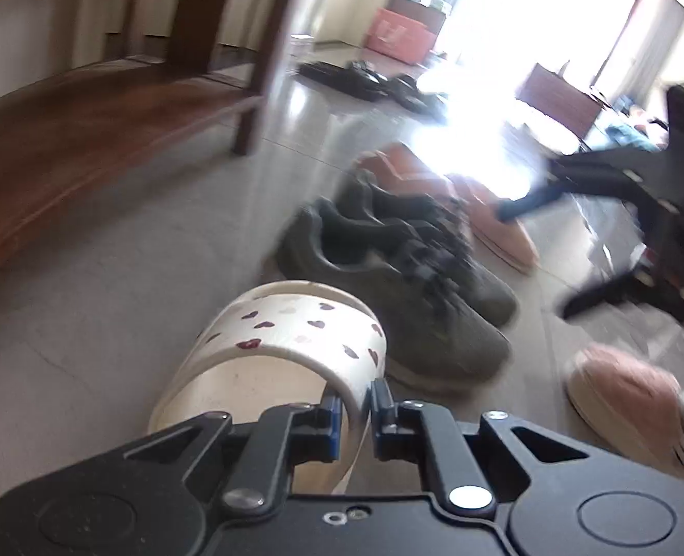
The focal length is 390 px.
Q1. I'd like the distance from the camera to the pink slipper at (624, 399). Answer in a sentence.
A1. The camera depth at the pink slipper at (624, 399) is 34.6 cm.

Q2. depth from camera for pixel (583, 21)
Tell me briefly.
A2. The depth of pixel (583, 21) is 283.0 cm.

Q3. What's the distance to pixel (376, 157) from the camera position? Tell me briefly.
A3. The distance between the lens and pixel (376, 157) is 55.8 cm.

